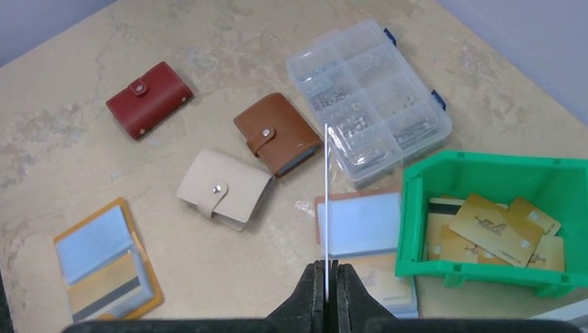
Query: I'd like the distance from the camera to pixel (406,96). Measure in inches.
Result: I'd say 18.7 inches.
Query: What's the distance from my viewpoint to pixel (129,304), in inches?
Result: About 18.7 inches from the camera.
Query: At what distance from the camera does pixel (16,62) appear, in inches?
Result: Somewhere near 29.4 inches.
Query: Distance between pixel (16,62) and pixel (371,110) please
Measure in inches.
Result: Just about 25.0 inches.
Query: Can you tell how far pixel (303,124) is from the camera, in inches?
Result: It's 20.5 inches away.
